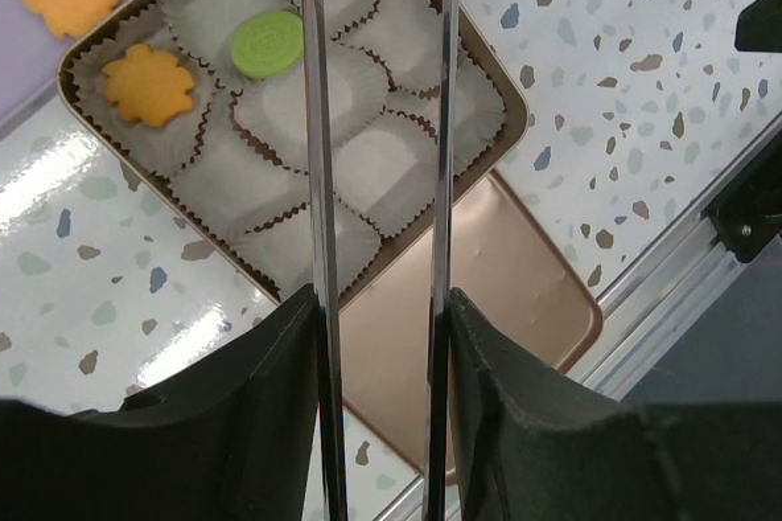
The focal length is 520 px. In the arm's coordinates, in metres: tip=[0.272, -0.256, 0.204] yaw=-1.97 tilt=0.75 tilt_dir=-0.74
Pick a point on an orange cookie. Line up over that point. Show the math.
Orange cookie: pixel (148, 83)
Spot straight below the gripper: (311, 211)
Offset right in the picture ~ -0.084 m
Offset up in the picture ~ 0.071 m
Picture right, in the arm's axes = (cos(yaw), sin(yaw)) = (cos(-1.97), sin(-1.97)) = (-0.389, -0.921)
Picture up, in the arm's axes = (-sin(yaw), cos(yaw)) = (0.921, -0.389)
Move = offset right * picture right + offset up * picture up = -0.084 * (-0.389, -0.921) + 0.071 * (0.921, -0.389) = (0.098, 0.050) m
Goal = tip + move = (0.272, -0.256) + (0.098, 0.050) = (0.370, -0.206) m
Length of the move = sqrt(0.098**2 + 0.050**2) = 0.110 m
Lined up before the move (within 0.02 m)? 0.110 >= 0.02, so no
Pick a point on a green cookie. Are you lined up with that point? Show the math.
Green cookie: pixel (266, 45)
Spot straight below the gripper: (311, 211)
Offset right in the picture ~ -0.024 m
Offset up in the picture ~ 0.092 m
Picture right, in the arm's axes = (cos(yaw), sin(yaw)) = (cos(-1.97), sin(-1.97)) = (-0.389, -0.921)
Picture up, in the arm's axes = (-sin(yaw), cos(yaw)) = (0.921, -0.389)
Move = offset right * picture right + offset up * picture up = -0.024 * (-0.389, -0.921) + 0.092 * (0.921, -0.389) = (0.094, -0.014) m
Goal = tip + move = (0.272, -0.256) + (0.094, -0.014) = (0.366, -0.270) m
Length of the move = sqrt(0.094**2 + (-0.014)**2) = 0.095 m
Lined up (within 0.02 m)? 0.095 >= 0.02, so no
